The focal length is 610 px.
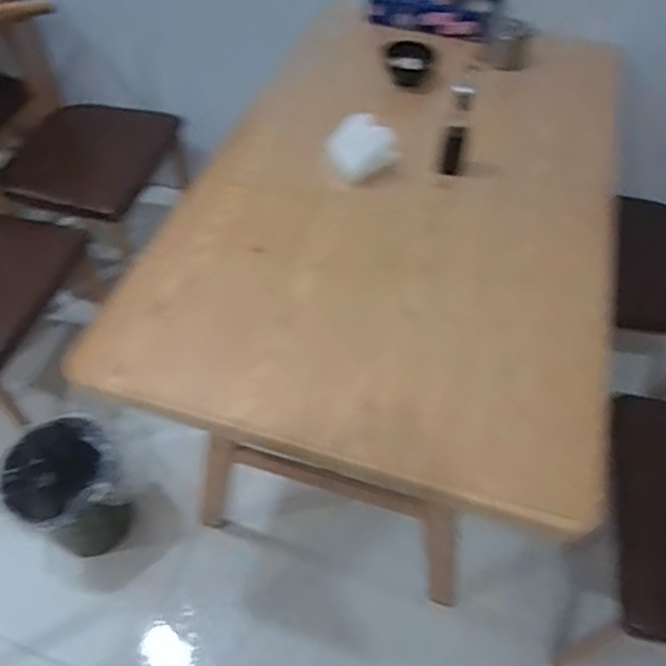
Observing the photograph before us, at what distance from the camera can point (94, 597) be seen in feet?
4.326

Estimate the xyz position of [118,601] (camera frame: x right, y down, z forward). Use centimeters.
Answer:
(-47.1, 59.0, 132.4)

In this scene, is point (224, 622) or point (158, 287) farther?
point (224, 622)

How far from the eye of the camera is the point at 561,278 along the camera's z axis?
0.934 meters

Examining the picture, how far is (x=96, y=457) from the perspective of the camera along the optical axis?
128.7cm

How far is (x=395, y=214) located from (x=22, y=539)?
1.061 metres

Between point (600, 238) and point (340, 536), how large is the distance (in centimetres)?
84.5

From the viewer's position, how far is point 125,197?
5.262 ft

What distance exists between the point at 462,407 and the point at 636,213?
2.781 ft

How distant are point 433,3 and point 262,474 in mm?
1116

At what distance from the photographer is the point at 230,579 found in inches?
53.48

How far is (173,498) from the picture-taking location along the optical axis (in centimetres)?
144.7

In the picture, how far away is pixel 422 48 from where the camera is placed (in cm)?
123.7

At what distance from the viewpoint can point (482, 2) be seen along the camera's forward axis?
4.497 feet

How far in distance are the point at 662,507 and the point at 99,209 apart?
4.750 feet

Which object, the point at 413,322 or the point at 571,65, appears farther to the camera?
the point at 571,65

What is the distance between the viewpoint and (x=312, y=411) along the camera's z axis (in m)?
0.788

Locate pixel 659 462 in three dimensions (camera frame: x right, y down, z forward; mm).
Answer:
(640, 254, 1199)

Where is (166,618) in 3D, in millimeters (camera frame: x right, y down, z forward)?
(-362, 621, 1312)

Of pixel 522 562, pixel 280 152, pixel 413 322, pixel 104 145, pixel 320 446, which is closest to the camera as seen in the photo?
pixel 320 446

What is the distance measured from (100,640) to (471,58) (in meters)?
1.439

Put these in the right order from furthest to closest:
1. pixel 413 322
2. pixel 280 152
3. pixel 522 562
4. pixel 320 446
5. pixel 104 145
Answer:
pixel 104 145
pixel 522 562
pixel 280 152
pixel 413 322
pixel 320 446
